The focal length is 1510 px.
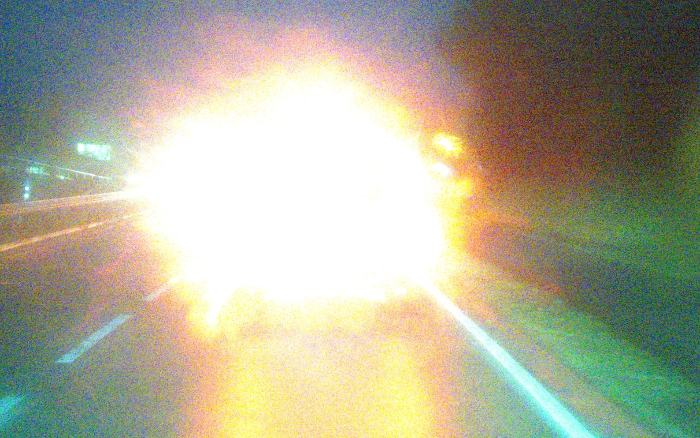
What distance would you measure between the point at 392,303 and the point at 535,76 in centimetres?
4380

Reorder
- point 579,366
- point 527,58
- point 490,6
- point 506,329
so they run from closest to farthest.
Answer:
1. point 579,366
2. point 506,329
3. point 527,58
4. point 490,6

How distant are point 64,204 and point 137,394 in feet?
83.3

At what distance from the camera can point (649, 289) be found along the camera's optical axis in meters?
19.9

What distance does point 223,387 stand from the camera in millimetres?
10148

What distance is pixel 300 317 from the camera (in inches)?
573

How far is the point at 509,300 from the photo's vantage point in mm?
16204

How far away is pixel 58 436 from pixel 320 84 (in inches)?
262

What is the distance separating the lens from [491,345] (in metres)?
13.3

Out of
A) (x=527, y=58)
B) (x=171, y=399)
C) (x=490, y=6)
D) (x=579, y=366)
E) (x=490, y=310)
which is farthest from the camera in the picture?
(x=490, y=6)

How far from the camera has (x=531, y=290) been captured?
16799mm

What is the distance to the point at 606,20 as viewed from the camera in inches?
1712

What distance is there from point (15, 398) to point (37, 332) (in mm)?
4414

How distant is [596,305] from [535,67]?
42666mm

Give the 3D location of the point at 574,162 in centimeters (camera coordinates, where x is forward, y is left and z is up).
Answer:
(5152, -767, 193)

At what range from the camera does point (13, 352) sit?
1203cm

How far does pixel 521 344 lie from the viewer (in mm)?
12671

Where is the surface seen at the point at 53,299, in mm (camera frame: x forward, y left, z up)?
(16379, 3209, -866)

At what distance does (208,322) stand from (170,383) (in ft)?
13.3

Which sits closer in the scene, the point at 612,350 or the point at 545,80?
the point at 612,350

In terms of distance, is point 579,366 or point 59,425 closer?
point 59,425

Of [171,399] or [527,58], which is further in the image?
[527,58]

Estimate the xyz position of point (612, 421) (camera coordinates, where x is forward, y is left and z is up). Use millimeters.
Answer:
(8929, -1556, -1192)
